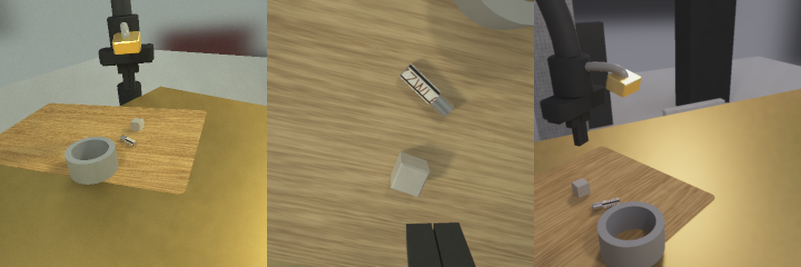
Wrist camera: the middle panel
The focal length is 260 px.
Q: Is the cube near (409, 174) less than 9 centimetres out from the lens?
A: nope
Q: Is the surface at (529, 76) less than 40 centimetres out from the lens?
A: yep
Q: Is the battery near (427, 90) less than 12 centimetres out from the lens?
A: nope
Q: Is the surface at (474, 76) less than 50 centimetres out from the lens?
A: yep
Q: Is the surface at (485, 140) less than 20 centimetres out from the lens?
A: nope
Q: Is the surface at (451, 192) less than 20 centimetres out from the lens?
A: nope
